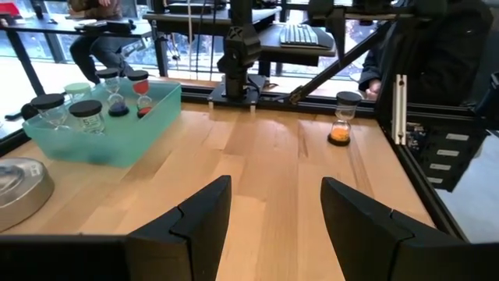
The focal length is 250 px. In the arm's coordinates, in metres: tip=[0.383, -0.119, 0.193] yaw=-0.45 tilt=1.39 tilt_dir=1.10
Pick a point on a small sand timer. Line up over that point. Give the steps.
Small sand timer: pixel (348, 98)
Going straight down, the gripper lands: below the image
Gap right in the image ≈ 0.175 m
Gap up in the image ≈ 0.358 m
Image right, in the arm's axes = (cos(yaw), sin(yaw)) = (cos(-0.45), sin(-0.45)) = (0.900, -0.435)
Image up, in the arm's axes = (-sin(yaw), cos(yaw)) = (0.435, 0.900)
Move = gap right × image right + gap up × image up = 0.175 × (0.900, -0.435) + 0.358 × (0.435, 0.900) = (0.313, 0.246) m
New position = tip + move = (0.383, -0.119) + (0.313, 0.246) = (0.696, 0.127) m
Distance to move = √(0.313² + 0.246²) = 0.398 m
Lined up already (within 0.02 m)? 0.398 ≥ 0.02, so no
